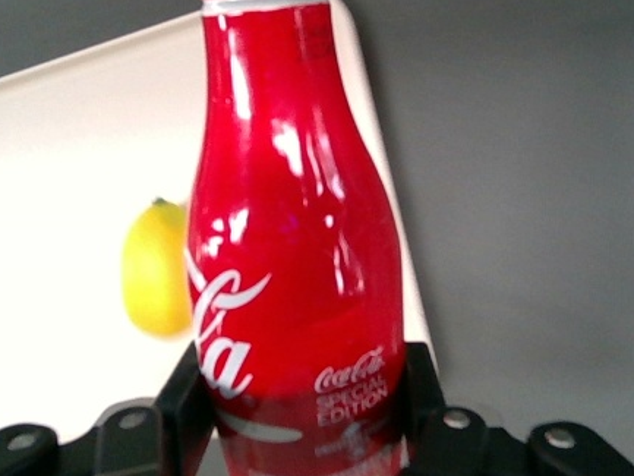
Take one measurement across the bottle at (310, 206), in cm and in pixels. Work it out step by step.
True size ≈ 4.4 cm
Edges: (189, 211), (390, 204)
Size in the image = √((390 - 189)² + (211 - 204)²) = 201 px
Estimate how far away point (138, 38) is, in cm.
36.2
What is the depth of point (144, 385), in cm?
38.7
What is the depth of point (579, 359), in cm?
31.6
